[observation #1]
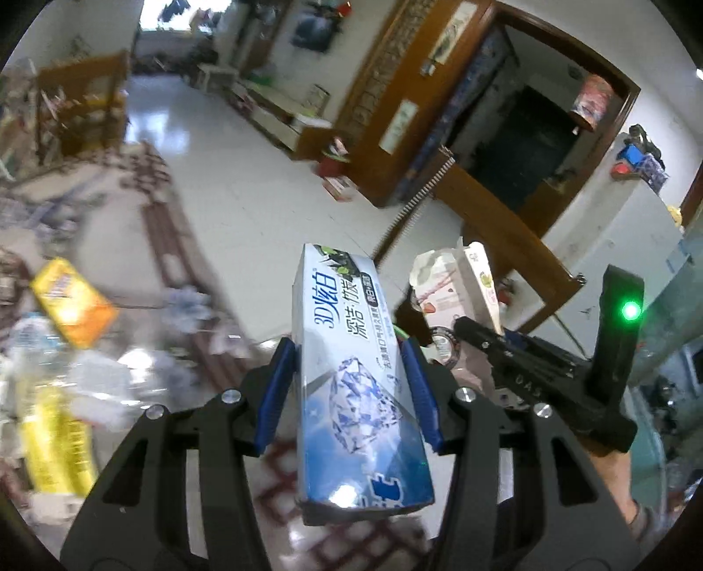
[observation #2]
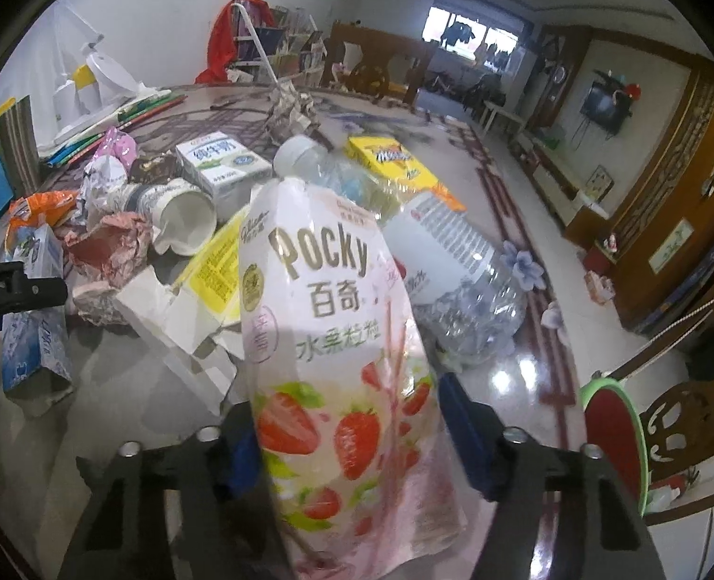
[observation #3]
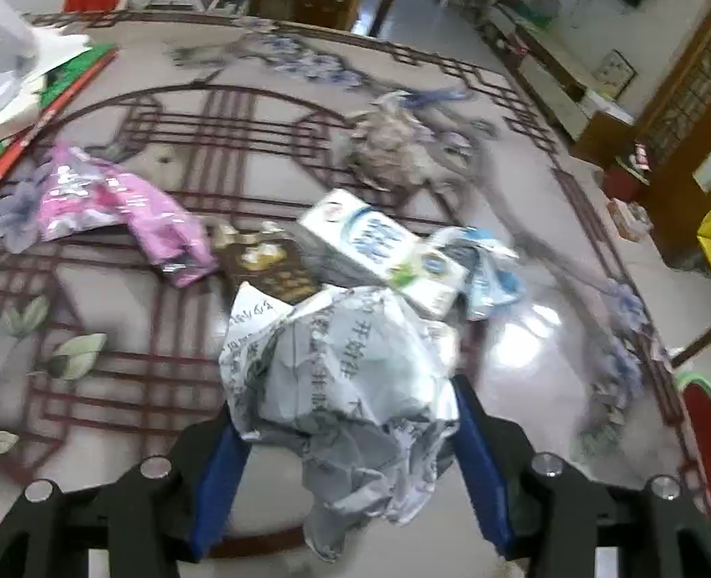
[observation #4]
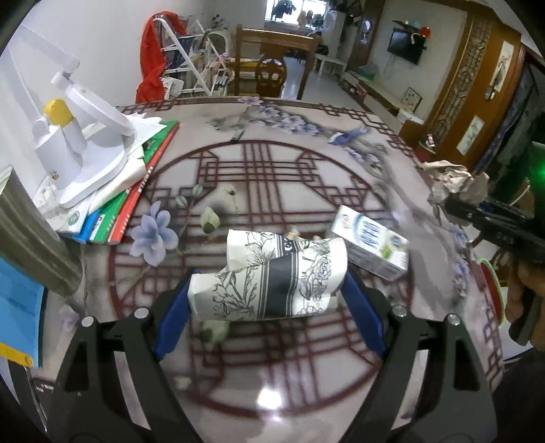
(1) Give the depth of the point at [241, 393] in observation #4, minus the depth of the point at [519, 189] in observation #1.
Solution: -2.99 m
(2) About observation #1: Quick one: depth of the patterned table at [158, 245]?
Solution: 0.31 m
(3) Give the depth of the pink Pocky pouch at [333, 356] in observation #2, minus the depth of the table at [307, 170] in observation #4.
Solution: -0.28 m
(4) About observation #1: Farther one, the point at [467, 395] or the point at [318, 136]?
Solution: The point at [318, 136]
